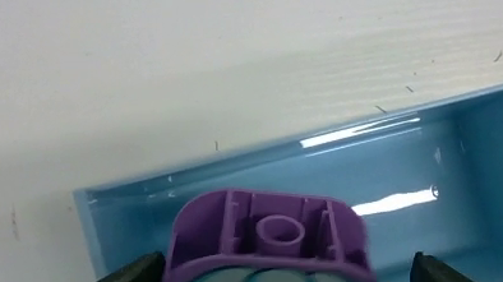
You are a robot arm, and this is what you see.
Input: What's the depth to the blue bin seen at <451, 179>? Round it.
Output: I'd say 25 cm.
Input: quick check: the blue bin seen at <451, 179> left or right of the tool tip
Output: Hmm, right.
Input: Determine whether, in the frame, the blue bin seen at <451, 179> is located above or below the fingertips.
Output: The blue bin seen at <451, 179> appears above the fingertips in the frame.
